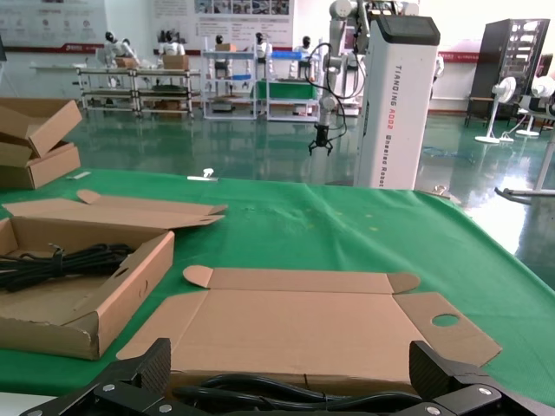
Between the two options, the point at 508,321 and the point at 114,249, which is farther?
the point at 114,249

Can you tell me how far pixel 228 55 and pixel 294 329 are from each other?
4.406 meters

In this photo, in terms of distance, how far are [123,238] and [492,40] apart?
17.573ft

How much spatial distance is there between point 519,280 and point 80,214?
2.043 feet

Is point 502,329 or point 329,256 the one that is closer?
point 502,329

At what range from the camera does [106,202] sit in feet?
2.010

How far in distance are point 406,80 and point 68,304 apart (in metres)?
1.427

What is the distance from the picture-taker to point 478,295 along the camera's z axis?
0.418 m

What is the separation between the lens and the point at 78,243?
46.4cm

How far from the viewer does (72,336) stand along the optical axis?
29.3cm

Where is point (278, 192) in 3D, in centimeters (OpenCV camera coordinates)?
(0.0, -3.5, 72.3)

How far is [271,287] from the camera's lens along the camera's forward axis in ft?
1.342

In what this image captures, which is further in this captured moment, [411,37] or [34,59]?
[34,59]

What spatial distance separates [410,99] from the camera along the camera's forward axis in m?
1.426

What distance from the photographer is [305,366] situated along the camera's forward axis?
26.1cm

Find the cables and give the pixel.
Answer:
(286,390)

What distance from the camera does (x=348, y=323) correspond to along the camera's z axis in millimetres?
335

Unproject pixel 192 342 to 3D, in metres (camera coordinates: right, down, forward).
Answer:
(-0.076, 0.117, 0.297)
